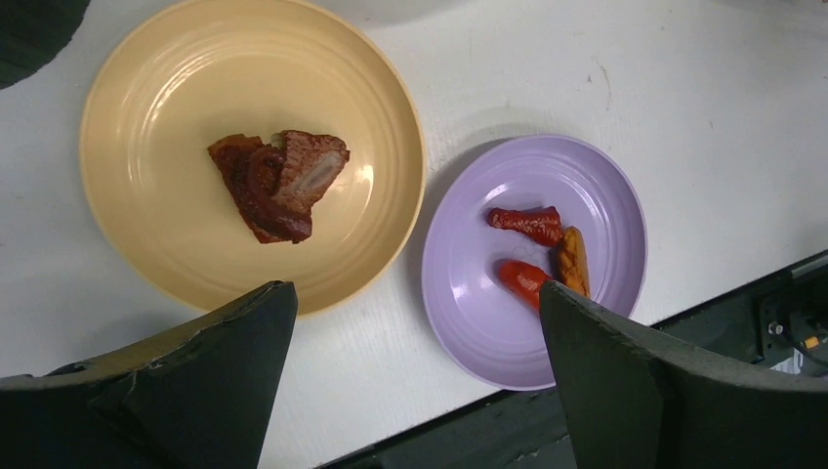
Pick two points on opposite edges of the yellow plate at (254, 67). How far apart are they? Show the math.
Actual size ~ 19.9 cm
Edges: (80, 156), (425, 156)
Size in the image = 425 - 80 = 345 px
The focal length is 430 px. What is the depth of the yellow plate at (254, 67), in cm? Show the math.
Depth = focal length * actual size / size in the image = 430 * 19.9 / 345 = 24.8 cm
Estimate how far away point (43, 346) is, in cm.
26.0
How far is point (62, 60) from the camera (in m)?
0.243
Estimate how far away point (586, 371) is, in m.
0.106
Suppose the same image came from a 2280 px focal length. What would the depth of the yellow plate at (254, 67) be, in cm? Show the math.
Depth = focal length * actual size / size in the image = 2280 * 19.9 / 345 = 131.5 cm
